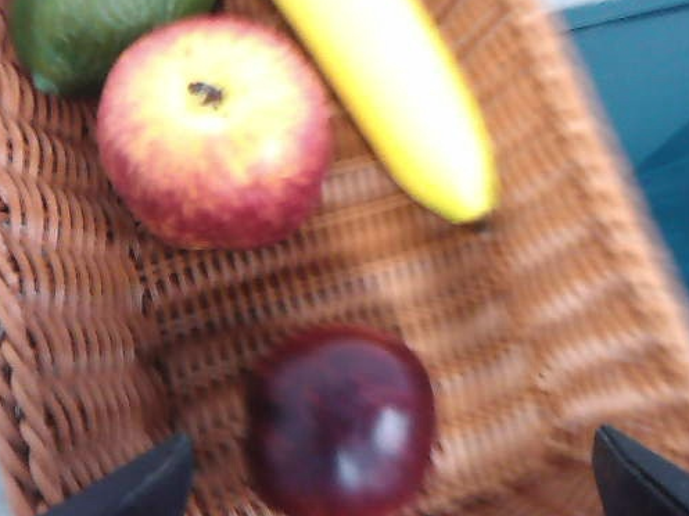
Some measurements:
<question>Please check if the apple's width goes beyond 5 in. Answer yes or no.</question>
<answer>no</answer>
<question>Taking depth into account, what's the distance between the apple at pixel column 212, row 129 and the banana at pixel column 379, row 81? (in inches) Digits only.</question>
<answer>2.6</answer>
